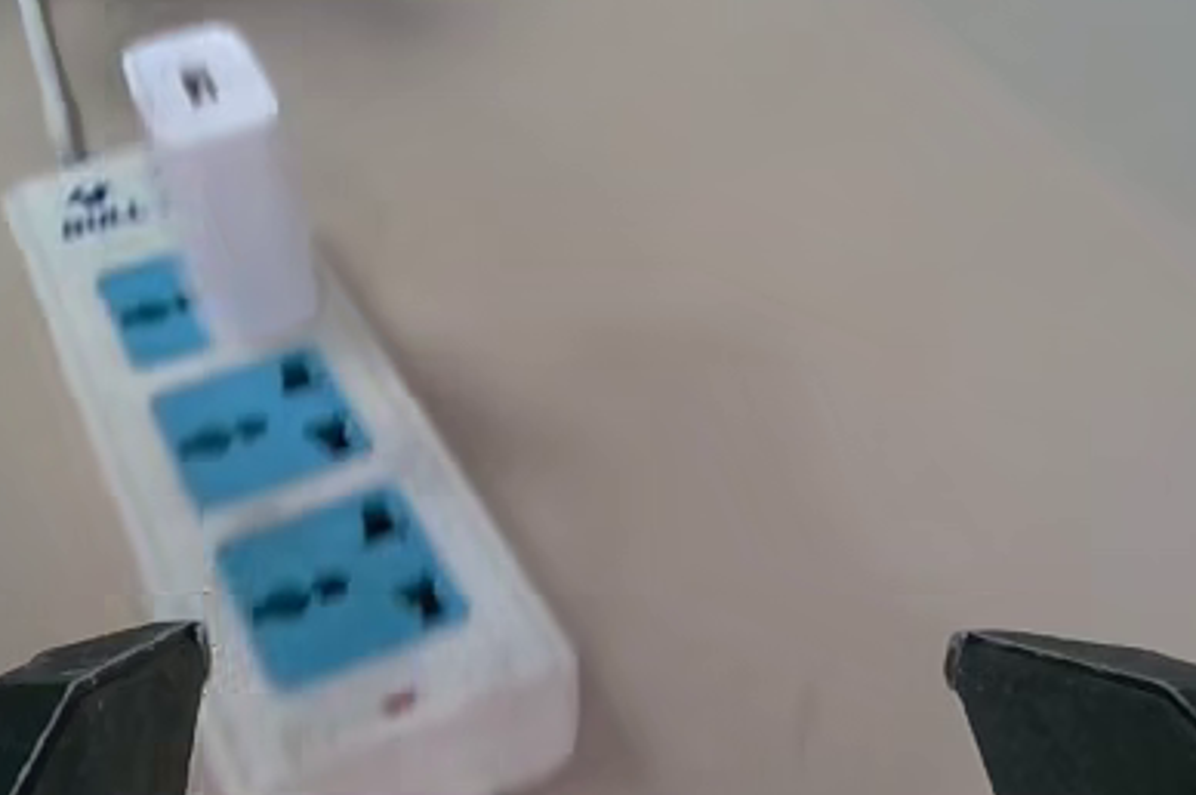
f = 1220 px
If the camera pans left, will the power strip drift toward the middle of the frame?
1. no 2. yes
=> 2.
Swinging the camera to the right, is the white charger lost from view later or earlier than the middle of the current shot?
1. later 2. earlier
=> 2.
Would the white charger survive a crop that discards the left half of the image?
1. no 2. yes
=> 1.
